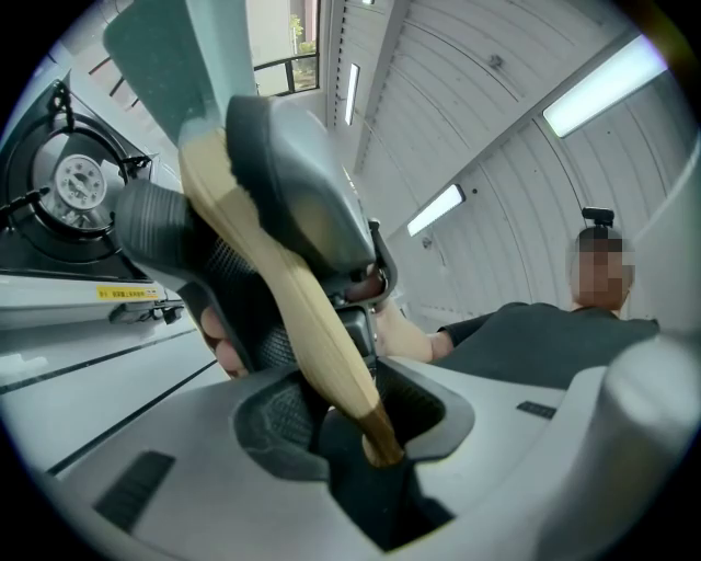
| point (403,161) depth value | 216.2 centimeters |
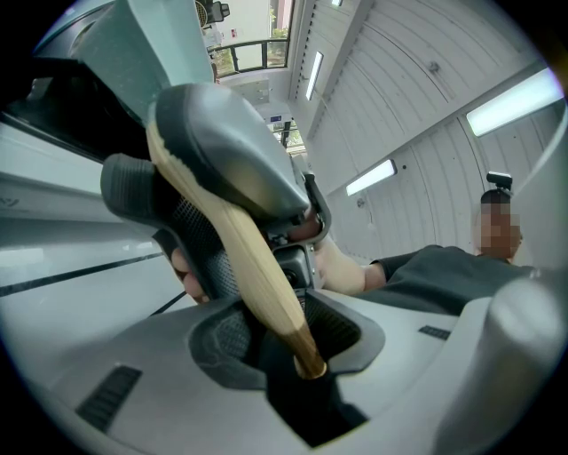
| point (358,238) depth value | 282.8 centimeters |
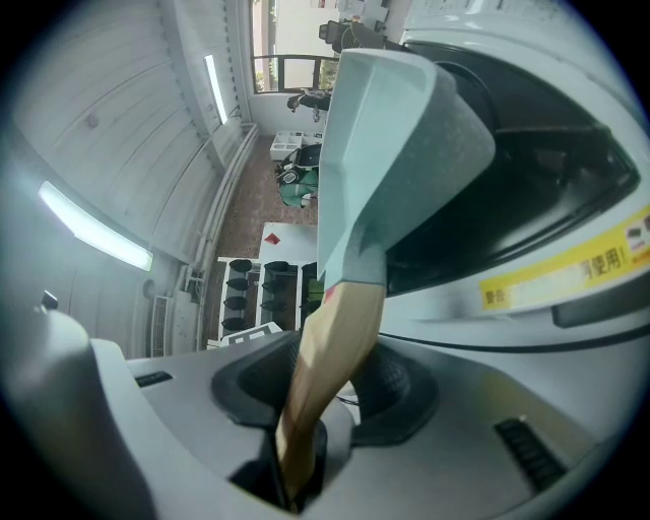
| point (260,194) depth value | 278.8 centimeters |
